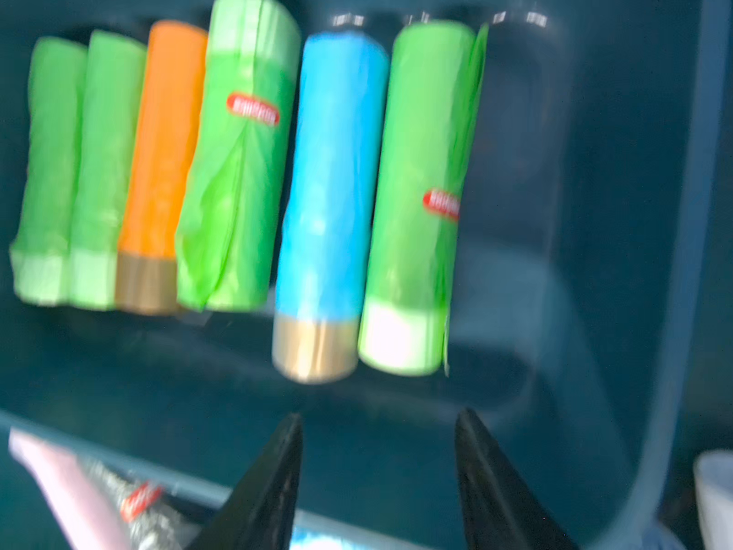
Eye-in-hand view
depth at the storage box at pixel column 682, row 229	9.2 cm
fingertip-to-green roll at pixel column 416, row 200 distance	8.6 cm
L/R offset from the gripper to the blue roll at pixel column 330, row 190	left: 2.1 cm
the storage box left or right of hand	right
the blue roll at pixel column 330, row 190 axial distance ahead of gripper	7.5 cm
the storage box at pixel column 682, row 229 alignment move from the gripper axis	right: 9.0 cm, then up: 5.5 cm
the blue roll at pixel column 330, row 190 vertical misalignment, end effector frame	up: 5.3 cm
